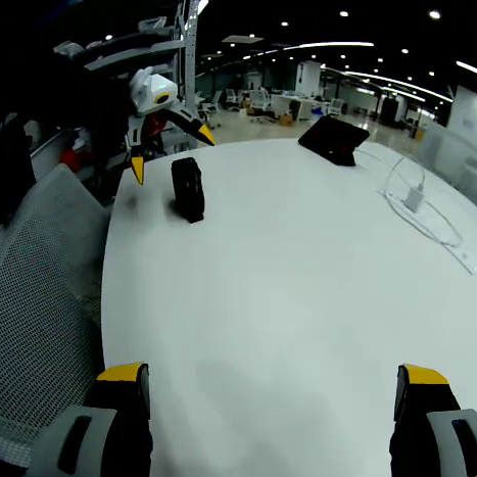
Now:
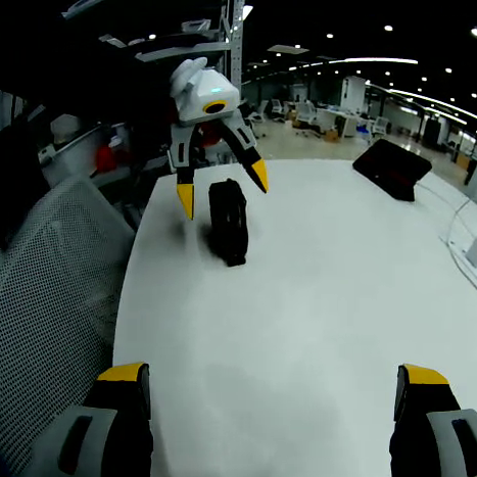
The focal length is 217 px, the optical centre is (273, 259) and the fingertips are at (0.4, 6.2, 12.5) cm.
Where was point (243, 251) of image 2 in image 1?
[201, 210]
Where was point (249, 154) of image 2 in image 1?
[194, 125]
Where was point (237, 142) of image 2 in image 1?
[182, 119]
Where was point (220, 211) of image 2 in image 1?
[181, 180]
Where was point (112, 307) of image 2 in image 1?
[96, 290]
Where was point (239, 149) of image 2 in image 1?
[185, 123]
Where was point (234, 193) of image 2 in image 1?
[191, 166]
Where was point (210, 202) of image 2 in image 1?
[172, 176]
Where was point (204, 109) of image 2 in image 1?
[155, 101]
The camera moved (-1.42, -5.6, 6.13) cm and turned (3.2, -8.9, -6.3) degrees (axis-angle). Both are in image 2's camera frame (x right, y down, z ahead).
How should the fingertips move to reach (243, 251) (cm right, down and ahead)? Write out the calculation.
In image 1: (201, 210)
Lens distortion: too large to triangulate
Depth ≈ 27.0 cm
Right of the camera = (x - centre x) * depth / focal length = (243 - 273) * 27.0 / 217 = -3.7 cm
Down from the camera = (y - centre y) * depth / focal length = (251 - 259) * 27.0 / 217 = -1.0 cm
Offset = (right, down, depth) - fingertips = (-3.7, -1.0, 27.0) - (0.4, 6.2, 12.5) = (-4.1, -7.2, 14.5) cm
Between the fingers? no
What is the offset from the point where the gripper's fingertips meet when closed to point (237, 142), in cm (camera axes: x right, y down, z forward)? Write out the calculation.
In image 1: (182, 119)
Lens distortion: too large to triangulate
Depth ≈ 25.3 cm
Right of the camera ≈ -4.7 cm
Down from the camera ≈ -15.5 cm
Offset = (right, down, depth) - fingertips = (-4.7, -15.5, 25.3) - (0.4, 6.2, 12.5) = (-5.1, -21.7, 12.8) cm
Between the fingers? no
